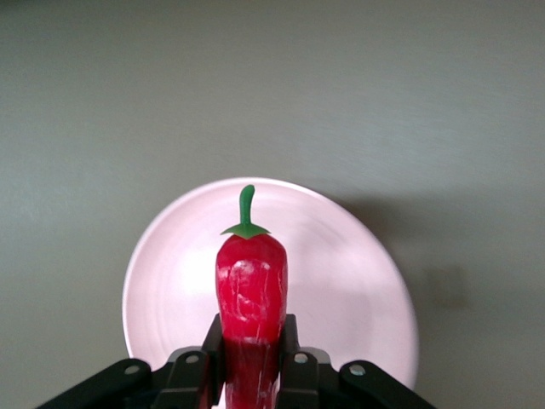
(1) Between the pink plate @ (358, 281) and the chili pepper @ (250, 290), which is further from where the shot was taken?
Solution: pink plate
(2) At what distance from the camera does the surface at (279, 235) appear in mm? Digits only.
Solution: 222
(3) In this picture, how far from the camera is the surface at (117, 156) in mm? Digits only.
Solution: 267
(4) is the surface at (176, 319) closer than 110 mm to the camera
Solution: nope
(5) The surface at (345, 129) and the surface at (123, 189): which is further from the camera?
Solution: surface at (123, 189)
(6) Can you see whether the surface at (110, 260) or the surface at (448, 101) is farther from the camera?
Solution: surface at (110, 260)
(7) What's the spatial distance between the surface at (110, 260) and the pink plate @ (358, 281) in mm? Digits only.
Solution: 202
